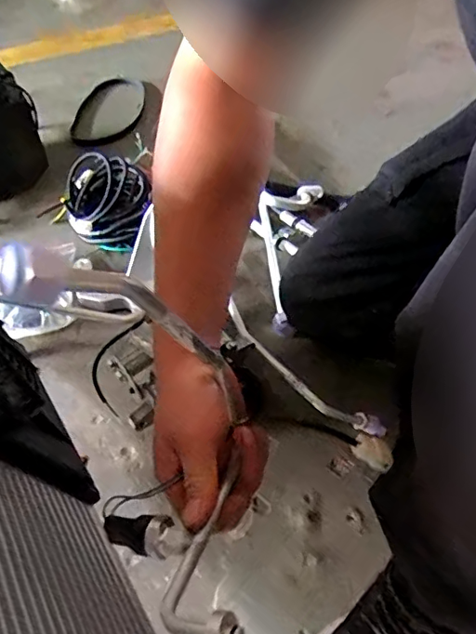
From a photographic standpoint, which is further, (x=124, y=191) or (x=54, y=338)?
(x=124, y=191)

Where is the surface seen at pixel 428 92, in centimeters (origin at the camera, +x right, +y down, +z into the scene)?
(41.1, -48.6, 114.1)

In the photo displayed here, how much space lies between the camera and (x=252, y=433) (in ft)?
1.285

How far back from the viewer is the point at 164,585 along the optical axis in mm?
485

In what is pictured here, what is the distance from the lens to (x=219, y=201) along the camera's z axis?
1.323ft

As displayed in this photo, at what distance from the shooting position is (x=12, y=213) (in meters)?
0.917

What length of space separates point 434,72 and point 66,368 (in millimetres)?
993

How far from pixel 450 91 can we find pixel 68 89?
859mm

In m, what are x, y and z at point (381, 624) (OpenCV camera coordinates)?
(0.106, 0.228, 0.390)

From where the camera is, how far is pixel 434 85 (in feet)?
3.738

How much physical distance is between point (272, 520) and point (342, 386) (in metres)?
0.213

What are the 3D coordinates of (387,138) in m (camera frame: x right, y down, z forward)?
(0.319, -0.382, 1.126)

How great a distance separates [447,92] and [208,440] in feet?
3.561

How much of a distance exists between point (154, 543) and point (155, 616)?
177mm

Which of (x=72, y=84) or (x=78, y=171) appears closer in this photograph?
(x=78, y=171)

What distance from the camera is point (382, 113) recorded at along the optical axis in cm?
111.7

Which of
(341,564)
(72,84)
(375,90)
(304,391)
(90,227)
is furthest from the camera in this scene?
(72,84)

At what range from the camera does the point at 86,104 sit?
46.80 inches

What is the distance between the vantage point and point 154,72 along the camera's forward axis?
1.301 m

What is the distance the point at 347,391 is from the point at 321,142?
1.973 feet

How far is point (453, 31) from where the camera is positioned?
1.130m

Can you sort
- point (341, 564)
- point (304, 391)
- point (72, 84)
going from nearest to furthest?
point (341, 564)
point (304, 391)
point (72, 84)

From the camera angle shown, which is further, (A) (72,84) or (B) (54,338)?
(A) (72,84)
